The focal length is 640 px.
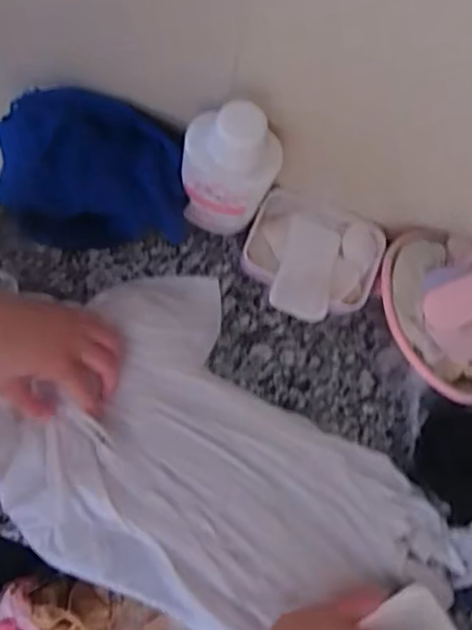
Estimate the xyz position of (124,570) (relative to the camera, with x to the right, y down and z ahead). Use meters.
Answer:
(-0.104, 0.228, 0.610)

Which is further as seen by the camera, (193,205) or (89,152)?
(193,205)

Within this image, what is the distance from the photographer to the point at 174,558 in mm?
616

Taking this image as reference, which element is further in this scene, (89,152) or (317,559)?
(317,559)

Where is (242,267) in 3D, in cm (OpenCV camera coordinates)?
(0.5, -5.1, 65.7)

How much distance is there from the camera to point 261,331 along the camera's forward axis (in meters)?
0.652

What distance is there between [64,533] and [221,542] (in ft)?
0.471

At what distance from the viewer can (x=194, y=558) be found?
2.025 feet

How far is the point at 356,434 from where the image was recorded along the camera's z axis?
2.140ft

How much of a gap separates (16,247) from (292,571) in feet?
1.323

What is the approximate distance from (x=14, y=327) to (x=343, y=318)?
0.324m

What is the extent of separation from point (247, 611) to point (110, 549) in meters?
0.133

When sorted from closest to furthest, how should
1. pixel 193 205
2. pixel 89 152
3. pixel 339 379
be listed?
pixel 89 152 → pixel 193 205 → pixel 339 379

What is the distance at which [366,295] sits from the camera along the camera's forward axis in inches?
25.33

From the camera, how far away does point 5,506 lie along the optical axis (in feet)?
1.960

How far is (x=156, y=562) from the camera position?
24.18 inches

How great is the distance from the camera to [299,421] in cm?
63.9

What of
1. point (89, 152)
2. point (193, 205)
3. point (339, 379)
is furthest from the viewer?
point (339, 379)

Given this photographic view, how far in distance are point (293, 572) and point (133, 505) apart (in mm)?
156

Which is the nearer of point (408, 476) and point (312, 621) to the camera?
point (312, 621)

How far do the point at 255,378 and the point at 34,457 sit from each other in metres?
0.222

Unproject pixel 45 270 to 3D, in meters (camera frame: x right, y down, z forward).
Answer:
(-0.194, -0.047, 0.633)

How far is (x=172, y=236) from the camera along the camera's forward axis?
645mm
